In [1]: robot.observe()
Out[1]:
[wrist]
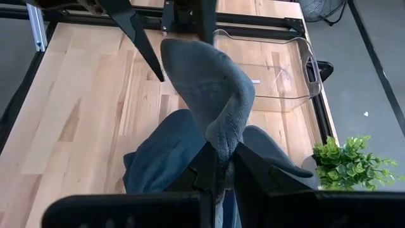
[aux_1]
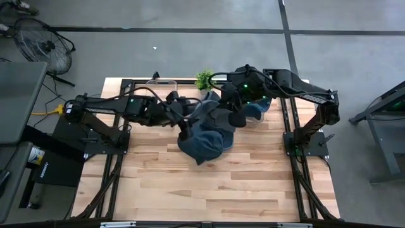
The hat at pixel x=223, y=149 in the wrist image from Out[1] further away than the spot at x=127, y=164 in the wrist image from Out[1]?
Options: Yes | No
No
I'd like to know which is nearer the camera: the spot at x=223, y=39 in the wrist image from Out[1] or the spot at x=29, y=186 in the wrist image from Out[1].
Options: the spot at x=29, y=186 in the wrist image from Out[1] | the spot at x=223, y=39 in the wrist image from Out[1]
the spot at x=29, y=186 in the wrist image from Out[1]
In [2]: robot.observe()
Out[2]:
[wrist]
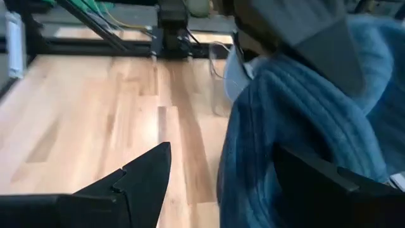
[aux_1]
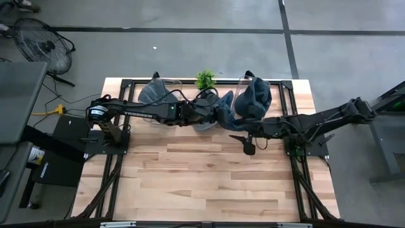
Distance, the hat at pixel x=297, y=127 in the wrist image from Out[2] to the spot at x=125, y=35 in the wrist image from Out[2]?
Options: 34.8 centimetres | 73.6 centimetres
73.6 centimetres
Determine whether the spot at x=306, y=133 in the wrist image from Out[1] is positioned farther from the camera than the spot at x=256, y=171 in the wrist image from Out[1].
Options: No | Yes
Yes
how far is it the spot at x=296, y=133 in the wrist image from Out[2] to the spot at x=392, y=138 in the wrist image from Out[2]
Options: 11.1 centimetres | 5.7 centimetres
5.7 centimetres
